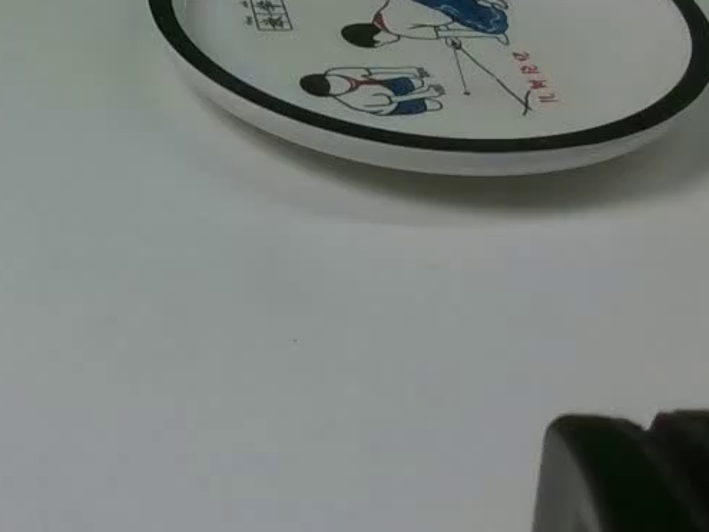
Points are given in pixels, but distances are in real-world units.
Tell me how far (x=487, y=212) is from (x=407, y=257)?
3.5cm

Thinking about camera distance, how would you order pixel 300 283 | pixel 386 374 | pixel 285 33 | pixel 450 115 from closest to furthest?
pixel 386 374, pixel 300 283, pixel 450 115, pixel 285 33

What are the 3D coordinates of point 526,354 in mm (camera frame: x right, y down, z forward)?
(44, 23, 350)

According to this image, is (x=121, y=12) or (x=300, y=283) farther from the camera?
(x=121, y=12)

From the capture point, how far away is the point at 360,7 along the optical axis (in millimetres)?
481

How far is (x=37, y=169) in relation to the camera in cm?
38.8

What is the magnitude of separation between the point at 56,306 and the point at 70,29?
6.13 inches

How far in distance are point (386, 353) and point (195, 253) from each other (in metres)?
0.063

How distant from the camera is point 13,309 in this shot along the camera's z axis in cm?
33.7

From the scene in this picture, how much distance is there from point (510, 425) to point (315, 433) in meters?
0.048

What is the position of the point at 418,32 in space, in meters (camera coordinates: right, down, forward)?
(0.023, -0.084, 0.470)

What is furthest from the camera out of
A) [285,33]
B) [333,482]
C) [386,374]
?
[285,33]

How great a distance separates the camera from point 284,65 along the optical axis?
441 millimetres

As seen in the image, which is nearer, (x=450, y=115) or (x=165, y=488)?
(x=165, y=488)

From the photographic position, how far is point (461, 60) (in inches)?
17.95

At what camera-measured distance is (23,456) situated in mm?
298

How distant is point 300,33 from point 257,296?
0.460 feet

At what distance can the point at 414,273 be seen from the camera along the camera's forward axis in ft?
1.217

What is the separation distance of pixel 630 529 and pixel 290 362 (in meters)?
0.237

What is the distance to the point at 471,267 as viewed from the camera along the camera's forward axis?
377 millimetres

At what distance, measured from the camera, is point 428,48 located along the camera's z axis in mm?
461

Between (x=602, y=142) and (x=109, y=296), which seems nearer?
(x=109, y=296)

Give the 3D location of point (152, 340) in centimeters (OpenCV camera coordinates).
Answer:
(-5.2, 2.0, 33.4)
